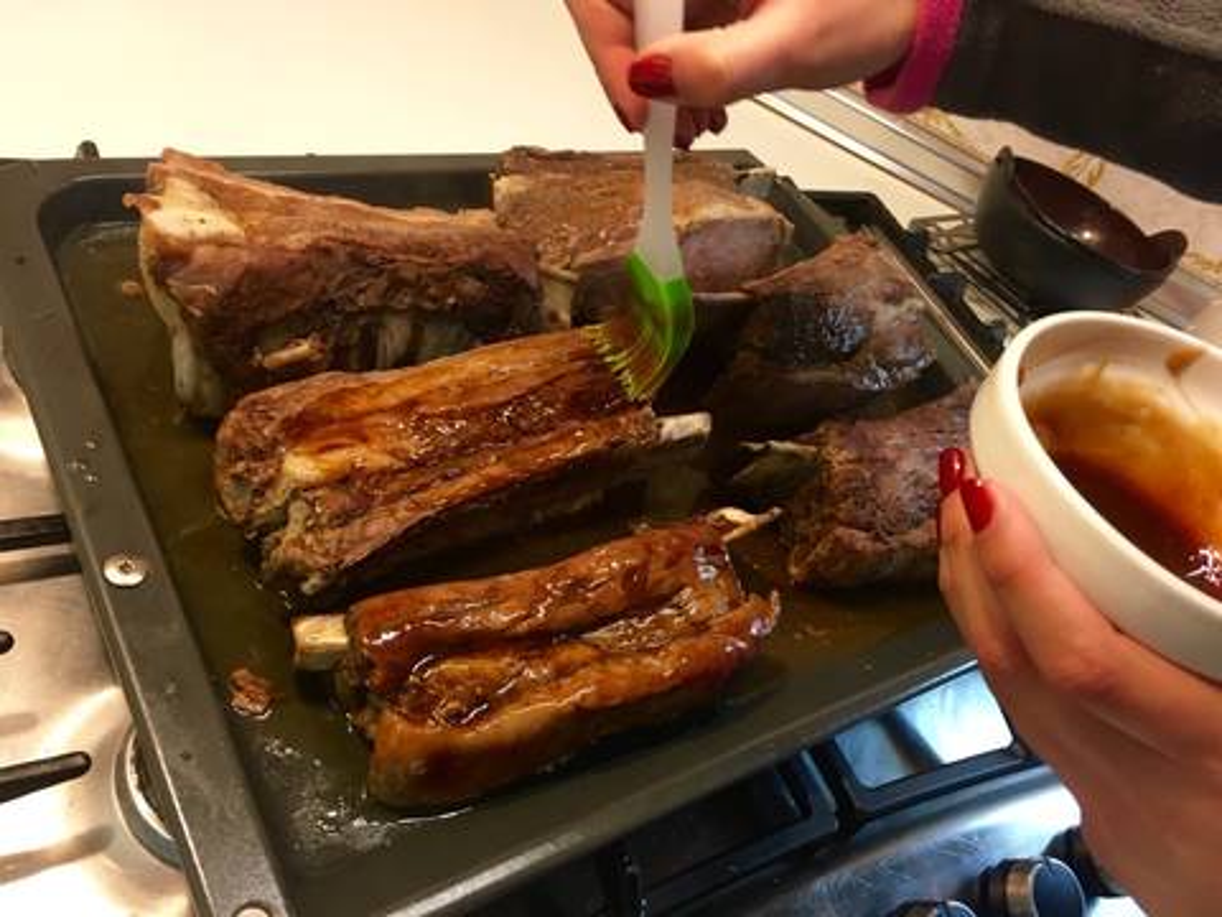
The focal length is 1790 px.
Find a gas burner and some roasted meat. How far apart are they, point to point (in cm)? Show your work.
Gas burner: at (141, 803), depth ~ 71.3 cm
Roasted meat: at (431, 454), depth ~ 80.9 cm
Difference in the image plane ~ 17.5 cm
Depth difference = 80.9 - 71.3 = 9.6 cm
Straight-line distance = sqrt(difference in the image plane**2 + depth difference**2) = sqrt(17.5**2 + 9.6**2) = 20.0 cm
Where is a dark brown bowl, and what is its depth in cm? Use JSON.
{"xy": [1067, 240], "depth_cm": 109.6}
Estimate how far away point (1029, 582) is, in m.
0.614
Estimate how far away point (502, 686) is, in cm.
73.8
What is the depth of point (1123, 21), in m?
0.842
